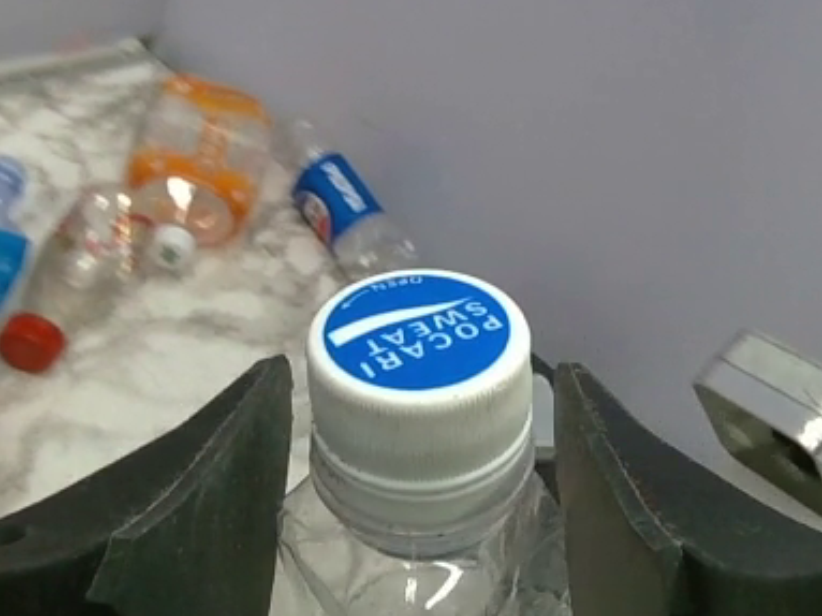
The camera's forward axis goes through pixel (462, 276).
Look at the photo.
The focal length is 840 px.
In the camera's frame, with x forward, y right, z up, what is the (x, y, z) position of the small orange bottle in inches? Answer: (26.7, -8.3, 3.8)
